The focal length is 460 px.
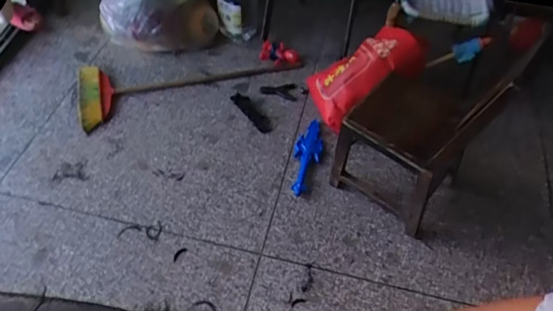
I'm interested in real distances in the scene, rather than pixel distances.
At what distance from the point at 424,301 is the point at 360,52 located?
0.889 metres

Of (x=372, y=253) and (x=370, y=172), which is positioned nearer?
(x=372, y=253)

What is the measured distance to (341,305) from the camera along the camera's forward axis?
130.9 cm

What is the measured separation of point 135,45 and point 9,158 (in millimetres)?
640

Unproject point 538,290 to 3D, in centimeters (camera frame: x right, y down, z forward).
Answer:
(77.3, 39.7, 136.1)

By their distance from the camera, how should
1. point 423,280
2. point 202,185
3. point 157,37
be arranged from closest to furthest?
point 423,280
point 202,185
point 157,37

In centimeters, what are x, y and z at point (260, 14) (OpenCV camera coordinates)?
(-6.8, -58.2, 190.6)

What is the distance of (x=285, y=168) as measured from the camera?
1619mm

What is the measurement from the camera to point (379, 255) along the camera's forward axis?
1.413 m

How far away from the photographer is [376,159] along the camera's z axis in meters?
1.636

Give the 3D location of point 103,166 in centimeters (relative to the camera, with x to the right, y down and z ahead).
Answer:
(-59.2, 3.9, 158.4)

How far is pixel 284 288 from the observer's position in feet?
4.352

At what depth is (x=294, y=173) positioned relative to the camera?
159.6 centimetres

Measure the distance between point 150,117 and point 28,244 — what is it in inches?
24.13

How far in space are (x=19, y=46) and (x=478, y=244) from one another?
78.87 inches

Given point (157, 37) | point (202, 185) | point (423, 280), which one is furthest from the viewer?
point (157, 37)

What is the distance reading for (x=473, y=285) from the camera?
1366mm

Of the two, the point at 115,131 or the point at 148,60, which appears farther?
the point at 148,60

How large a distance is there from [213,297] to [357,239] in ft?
1.559

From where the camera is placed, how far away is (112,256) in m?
1.372

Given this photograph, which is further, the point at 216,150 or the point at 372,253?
the point at 216,150

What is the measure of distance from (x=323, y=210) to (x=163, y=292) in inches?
21.65

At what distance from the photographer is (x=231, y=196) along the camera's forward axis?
1541mm
